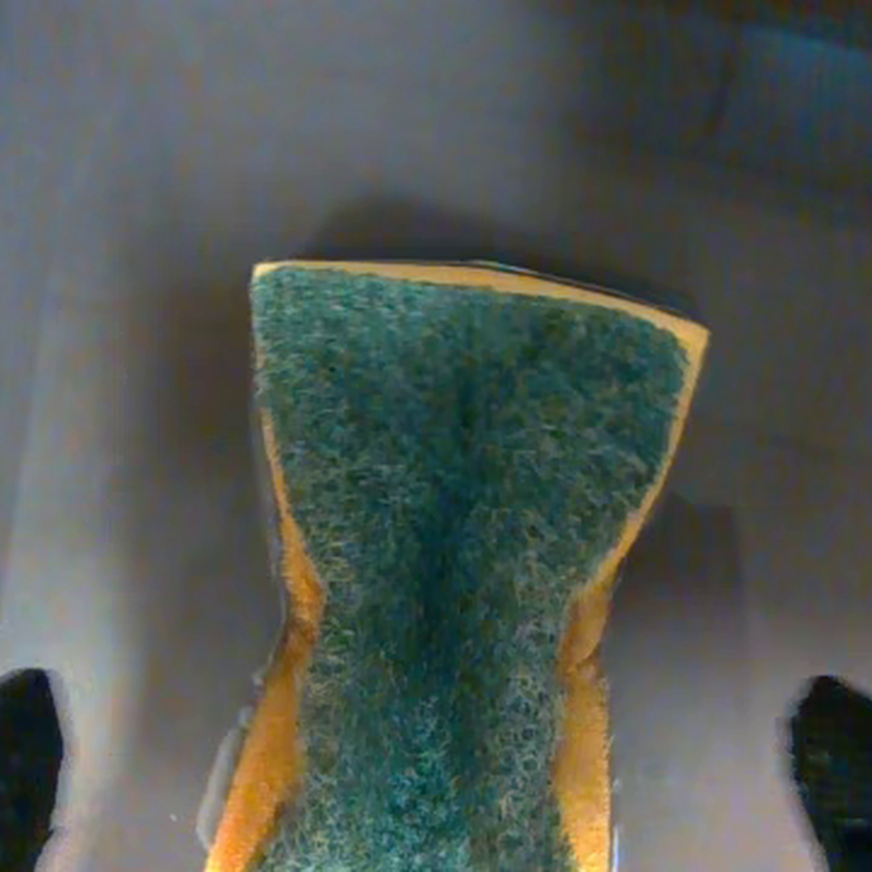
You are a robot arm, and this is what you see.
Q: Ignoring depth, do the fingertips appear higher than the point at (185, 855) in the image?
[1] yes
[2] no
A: 1
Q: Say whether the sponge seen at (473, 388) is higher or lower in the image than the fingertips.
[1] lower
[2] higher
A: 2
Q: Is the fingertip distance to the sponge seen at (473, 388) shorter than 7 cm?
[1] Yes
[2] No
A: 1
